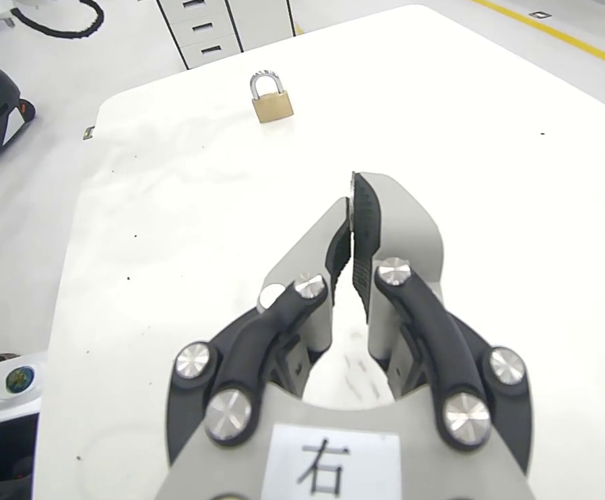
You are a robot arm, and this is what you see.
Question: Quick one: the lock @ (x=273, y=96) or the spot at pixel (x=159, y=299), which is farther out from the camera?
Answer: the lock @ (x=273, y=96)

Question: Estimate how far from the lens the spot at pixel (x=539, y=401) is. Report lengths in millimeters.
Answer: 181 mm

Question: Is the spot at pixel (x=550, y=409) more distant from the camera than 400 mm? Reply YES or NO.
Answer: NO

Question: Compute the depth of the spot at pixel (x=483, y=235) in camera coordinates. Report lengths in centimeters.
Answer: 24.4 cm

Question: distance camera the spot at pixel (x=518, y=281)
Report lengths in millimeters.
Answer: 219 mm

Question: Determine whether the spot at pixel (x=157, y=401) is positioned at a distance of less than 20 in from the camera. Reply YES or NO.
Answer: YES

